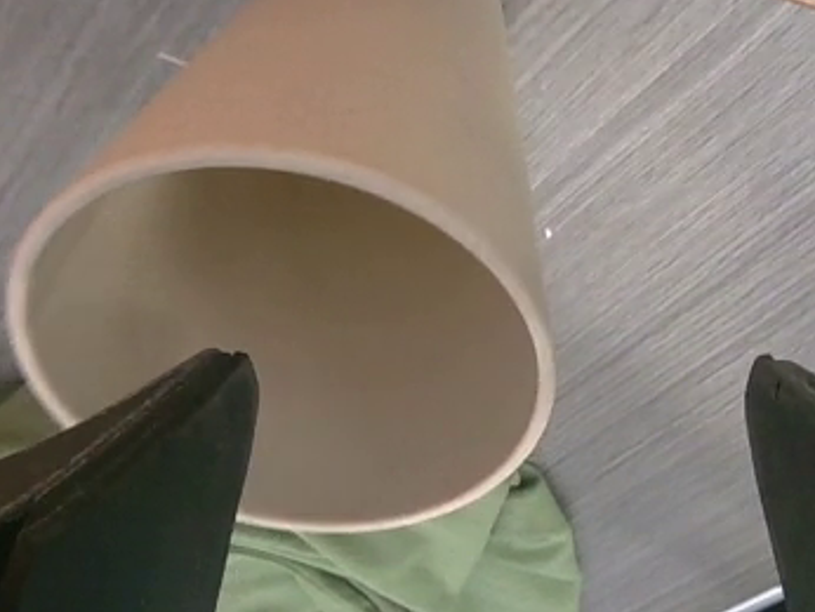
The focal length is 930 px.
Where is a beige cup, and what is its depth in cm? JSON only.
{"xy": [312, 208], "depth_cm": 22.5}
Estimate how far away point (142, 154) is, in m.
0.125
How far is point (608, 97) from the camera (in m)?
0.261
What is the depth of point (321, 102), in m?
0.137
